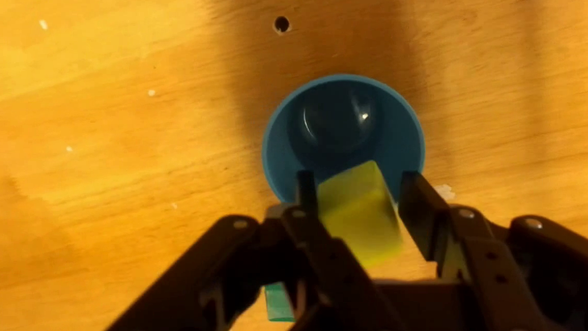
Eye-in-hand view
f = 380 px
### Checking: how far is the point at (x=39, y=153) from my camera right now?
12 inches.

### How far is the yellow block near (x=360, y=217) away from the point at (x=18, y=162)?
12 inches.

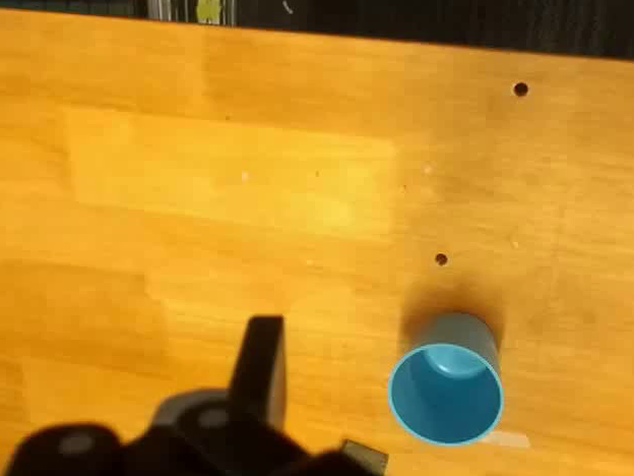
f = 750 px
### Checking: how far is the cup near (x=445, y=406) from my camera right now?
22 inches.

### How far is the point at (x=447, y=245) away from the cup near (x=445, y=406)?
5 inches.

